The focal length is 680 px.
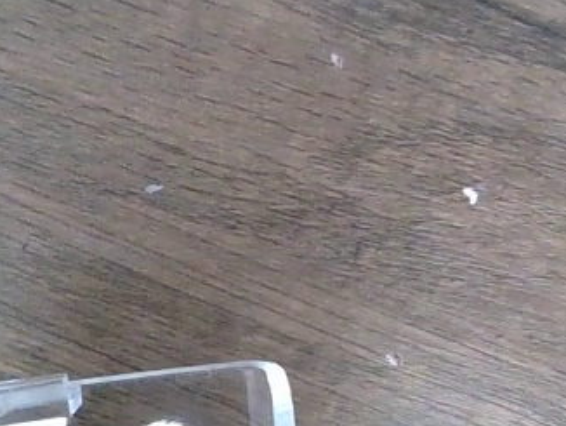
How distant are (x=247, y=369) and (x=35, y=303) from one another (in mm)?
33

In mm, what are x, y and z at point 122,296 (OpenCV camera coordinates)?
(-24, 13, 101)

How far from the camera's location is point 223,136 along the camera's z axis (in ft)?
0.34

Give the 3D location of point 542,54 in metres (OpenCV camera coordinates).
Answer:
(0.043, -0.026, 0.114)

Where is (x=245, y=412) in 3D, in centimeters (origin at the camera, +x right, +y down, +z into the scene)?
(-0.6, 3.1, 10.3)

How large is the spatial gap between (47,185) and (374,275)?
0.169ft

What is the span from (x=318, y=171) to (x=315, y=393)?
35mm

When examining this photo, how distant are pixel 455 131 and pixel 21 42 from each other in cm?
6.7

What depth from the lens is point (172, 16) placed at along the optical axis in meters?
0.10

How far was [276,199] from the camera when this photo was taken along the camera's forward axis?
0.11 m

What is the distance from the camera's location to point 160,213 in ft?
0.34

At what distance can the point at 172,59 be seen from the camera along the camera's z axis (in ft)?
0.34

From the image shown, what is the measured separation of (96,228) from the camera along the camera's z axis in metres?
0.10

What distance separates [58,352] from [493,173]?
7.4 cm

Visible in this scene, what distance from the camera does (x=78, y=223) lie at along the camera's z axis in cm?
10.1

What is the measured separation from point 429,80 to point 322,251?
3.2 cm

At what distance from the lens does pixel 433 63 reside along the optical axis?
11.1cm

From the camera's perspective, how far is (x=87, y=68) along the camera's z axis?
102 millimetres
